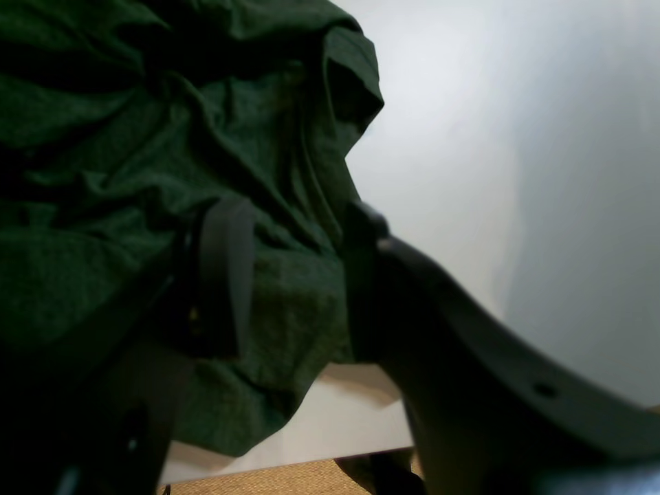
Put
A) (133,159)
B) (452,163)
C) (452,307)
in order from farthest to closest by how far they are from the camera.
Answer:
1. (452,163)
2. (133,159)
3. (452,307)

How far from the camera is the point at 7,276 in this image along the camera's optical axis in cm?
14.0

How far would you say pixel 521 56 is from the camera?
0.266 meters

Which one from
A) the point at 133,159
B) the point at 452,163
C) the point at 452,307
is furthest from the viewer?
the point at 452,163

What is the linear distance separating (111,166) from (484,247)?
0.711 ft

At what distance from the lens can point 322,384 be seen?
0.207 m

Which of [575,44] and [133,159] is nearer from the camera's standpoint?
[133,159]

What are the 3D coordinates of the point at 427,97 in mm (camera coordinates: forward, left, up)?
(239, -59, 92)

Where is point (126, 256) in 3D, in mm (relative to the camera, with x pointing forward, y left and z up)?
(160, 91, -4)

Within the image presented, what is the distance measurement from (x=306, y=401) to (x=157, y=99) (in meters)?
0.176

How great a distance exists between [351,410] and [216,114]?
175 millimetres

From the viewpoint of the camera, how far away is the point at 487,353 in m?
0.061

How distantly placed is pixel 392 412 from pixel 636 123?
10.87 inches

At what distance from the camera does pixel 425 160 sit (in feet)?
0.773

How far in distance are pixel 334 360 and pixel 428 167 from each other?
128 mm

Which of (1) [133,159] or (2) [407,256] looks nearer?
(2) [407,256]

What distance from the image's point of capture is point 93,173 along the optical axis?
6.62 inches

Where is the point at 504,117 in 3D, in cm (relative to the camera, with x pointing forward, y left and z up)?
(25.7, -11.2, 8.4)

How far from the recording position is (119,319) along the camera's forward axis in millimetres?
66

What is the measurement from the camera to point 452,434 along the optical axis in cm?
6.8

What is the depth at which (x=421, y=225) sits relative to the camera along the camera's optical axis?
0.231 metres

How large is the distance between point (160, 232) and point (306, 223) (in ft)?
0.243
